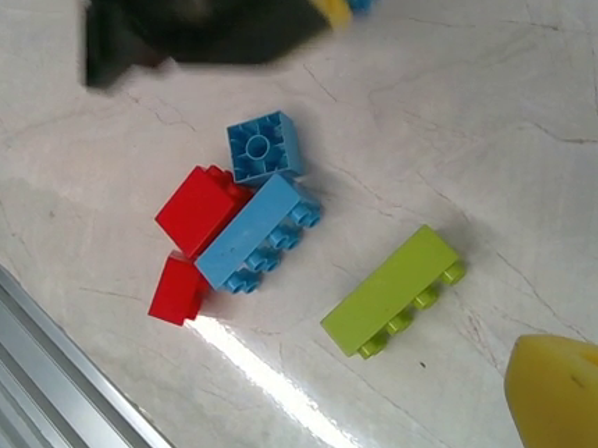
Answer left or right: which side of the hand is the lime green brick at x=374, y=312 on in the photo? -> right
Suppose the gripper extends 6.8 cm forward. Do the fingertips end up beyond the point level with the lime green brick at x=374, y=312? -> no
